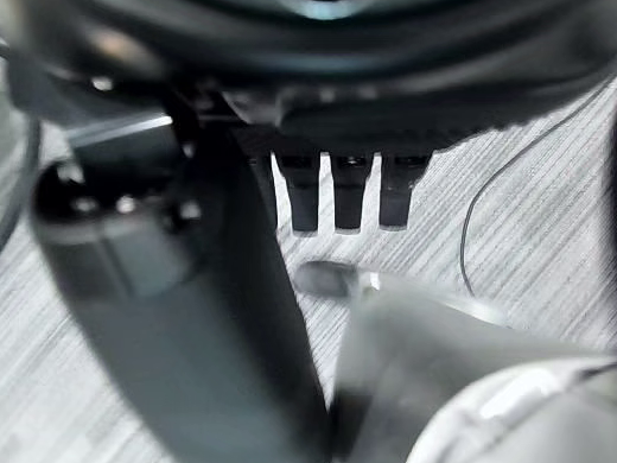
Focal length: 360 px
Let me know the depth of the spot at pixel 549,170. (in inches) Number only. 23.2
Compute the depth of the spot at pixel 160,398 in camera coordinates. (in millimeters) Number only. 69
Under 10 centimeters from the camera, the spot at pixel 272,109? Yes
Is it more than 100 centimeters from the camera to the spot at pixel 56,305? No
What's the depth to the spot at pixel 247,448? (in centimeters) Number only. 8.2
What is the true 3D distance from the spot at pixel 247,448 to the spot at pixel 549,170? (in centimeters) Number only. 67.2
